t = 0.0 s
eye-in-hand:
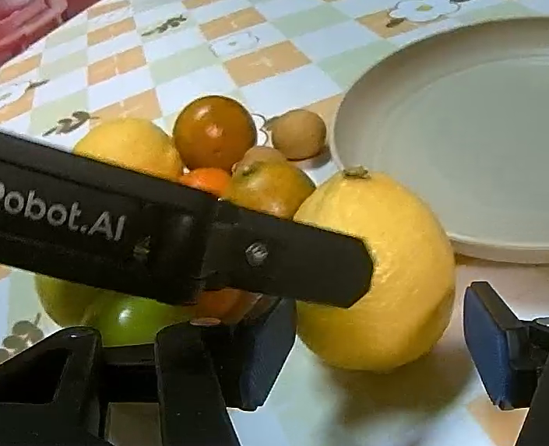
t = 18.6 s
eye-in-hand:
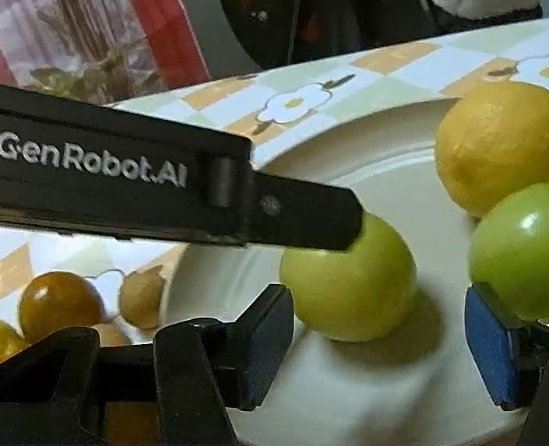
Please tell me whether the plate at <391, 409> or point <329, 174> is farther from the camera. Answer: point <329, 174>
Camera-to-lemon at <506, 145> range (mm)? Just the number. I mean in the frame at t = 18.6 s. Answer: 189
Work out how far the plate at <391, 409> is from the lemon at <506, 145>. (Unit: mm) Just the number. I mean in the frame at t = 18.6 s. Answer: 98
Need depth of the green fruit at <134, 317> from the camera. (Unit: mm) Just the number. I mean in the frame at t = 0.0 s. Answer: 185
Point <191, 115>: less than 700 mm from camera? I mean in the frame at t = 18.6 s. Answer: Yes
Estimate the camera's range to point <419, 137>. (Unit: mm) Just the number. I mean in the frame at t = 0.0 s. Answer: 278
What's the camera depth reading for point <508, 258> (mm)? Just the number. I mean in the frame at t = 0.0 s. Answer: 189
